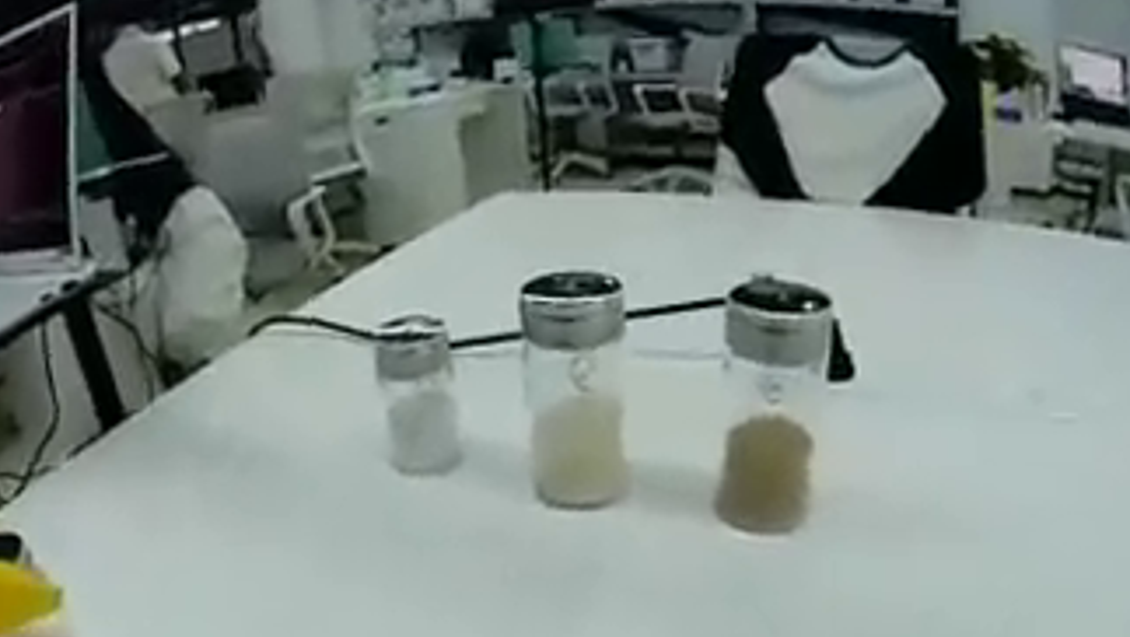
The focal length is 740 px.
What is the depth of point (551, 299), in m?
0.36
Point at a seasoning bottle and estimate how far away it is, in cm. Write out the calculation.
Position in the image: (575, 306)
Endpoints: (527, 389), (622, 387)
Size in pixels = √((622 - 527)² + (389 - 387)²) = 95 px
Physical size ≈ 4.9 cm
Distance from the camera = focal length × physical size / size in pixels = 740 × 4.9 / 95 = 38.2 cm
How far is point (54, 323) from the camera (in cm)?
178.6
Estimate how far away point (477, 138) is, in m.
3.75
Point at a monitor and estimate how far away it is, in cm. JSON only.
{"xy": [1, 103], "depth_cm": 56.8}
